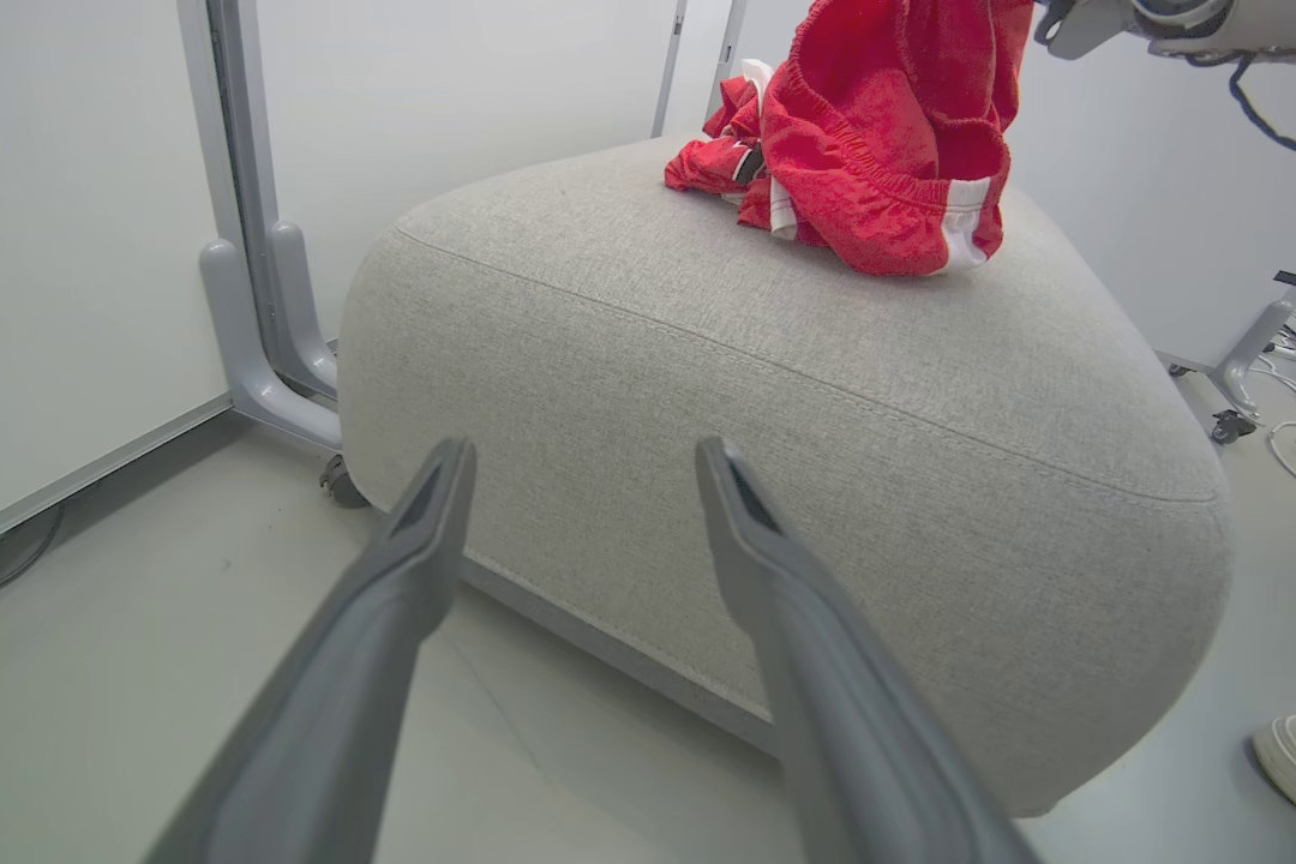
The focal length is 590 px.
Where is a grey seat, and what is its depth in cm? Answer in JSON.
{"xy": [795, 397], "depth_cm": 29.3}
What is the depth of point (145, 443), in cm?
55.8
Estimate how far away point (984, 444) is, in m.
0.270
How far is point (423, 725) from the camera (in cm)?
45.3
